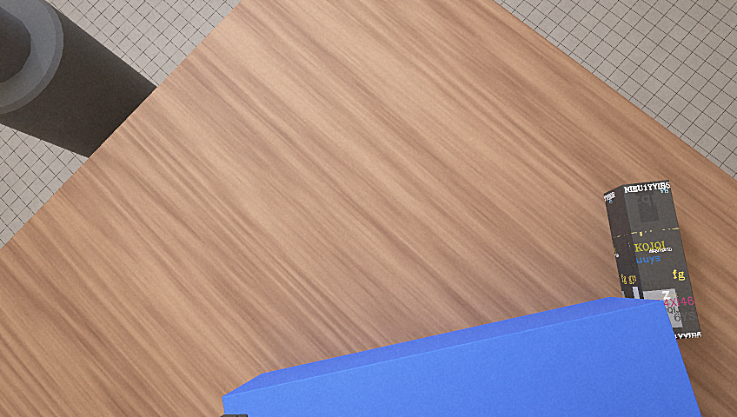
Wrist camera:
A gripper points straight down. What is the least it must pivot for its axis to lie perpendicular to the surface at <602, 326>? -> 0°
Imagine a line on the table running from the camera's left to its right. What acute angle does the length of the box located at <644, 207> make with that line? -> 84°
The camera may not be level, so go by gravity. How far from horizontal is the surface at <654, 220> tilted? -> 0°
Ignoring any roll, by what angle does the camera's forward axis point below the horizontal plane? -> 79°
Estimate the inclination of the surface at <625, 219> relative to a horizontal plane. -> 88°
